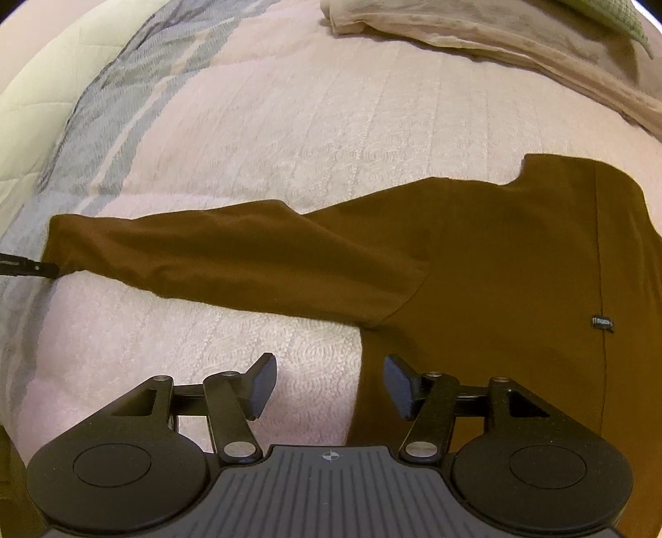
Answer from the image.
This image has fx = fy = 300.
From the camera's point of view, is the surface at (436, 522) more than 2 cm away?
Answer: Yes.
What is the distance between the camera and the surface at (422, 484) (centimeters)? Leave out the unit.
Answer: 4.6
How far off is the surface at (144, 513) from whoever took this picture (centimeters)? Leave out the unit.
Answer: 3.4
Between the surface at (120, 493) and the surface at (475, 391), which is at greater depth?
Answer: surface at (475, 391)
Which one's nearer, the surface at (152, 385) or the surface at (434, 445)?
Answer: surface at (434, 445)
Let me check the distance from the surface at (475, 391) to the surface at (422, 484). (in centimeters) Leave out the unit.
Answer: 4.9
